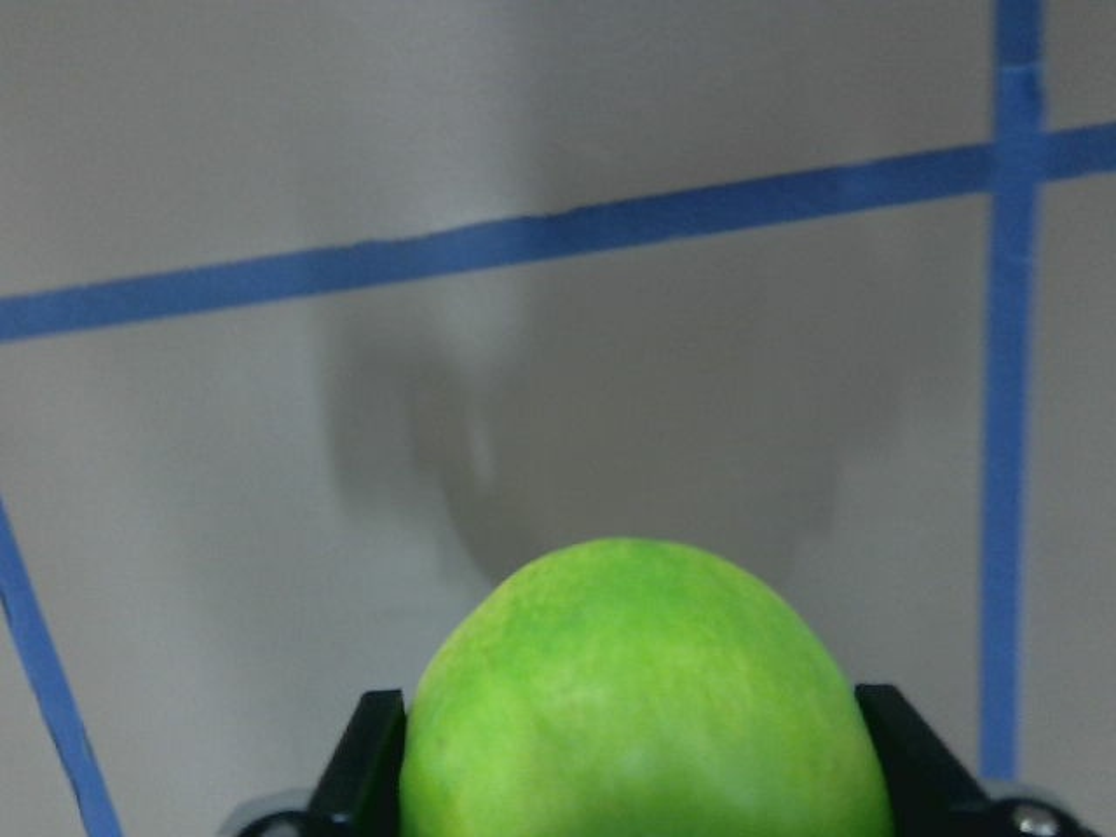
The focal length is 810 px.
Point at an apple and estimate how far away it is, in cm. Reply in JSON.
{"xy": [633, 689], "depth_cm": 13.1}
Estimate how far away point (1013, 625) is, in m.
0.225
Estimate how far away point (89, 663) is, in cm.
22.6
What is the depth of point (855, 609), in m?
0.223
